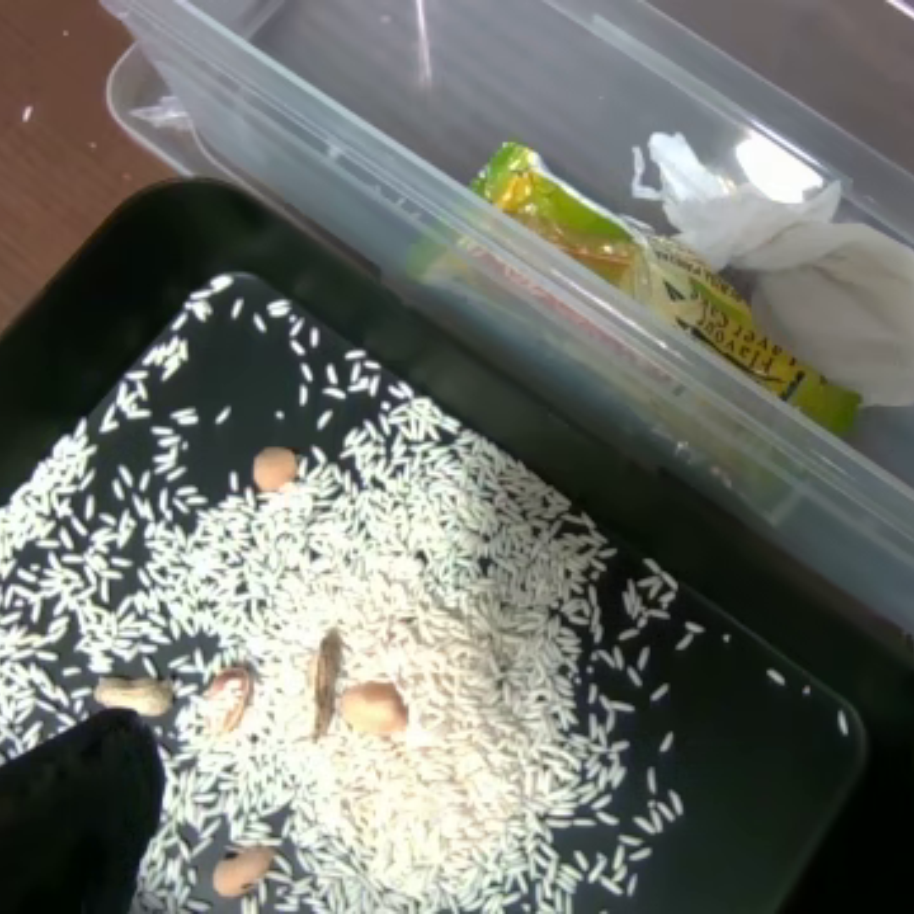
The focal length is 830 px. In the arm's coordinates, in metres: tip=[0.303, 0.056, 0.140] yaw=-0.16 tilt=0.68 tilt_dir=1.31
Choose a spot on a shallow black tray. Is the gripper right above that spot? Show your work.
Shallow black tray: at (795, 813)
Spot straight below the gripper: (489, 687)
Gap right in the picture ≈ 0.090 m
Gap up in the picture ≈ -0.035 m
Picture right, in the arm's axes = (cos(yaw), sin(yaw)) = (cos(-0.16), sin(-0.16)) = (0.987, -0.159)
Picture up, in the arm's axes = (-sin(yaw), cos(yaw)) = (0.159, 0.987)
Move = gap right · picture right + gap up · picture up = 0.090 · (0.987, -0.159) + (-0.035) · (0.159, 0.987) = (0.083, -0.049) m
Target = tip + move = (0.303, 0.056) + (0.083, -0.049) = (0.386, 0.007) m
Distance to move = √(0.083² + (-0.049)²) = 0.096 m
Lined up (within 0.02 m)? 0.096 ≥ 0.02, so no
